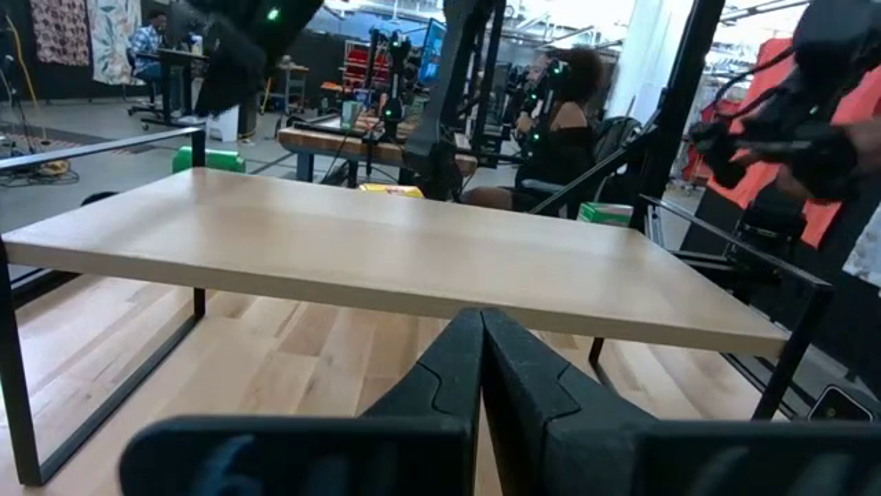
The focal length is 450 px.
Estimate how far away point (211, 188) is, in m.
0.331
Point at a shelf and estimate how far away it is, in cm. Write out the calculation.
Pixel: (386, 255)
Endpoints: (70, 211), (731, 296)
Size in the image = √((731 − 70)² + (296 − 211)²) = 666 px
True size ≈ 40.1 cm
Depth = focal length × true size ÷ size in the image = 450 × 40.1 ÷ 666 = 27.1 cm
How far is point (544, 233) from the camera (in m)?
0.351
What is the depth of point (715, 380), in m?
0.459
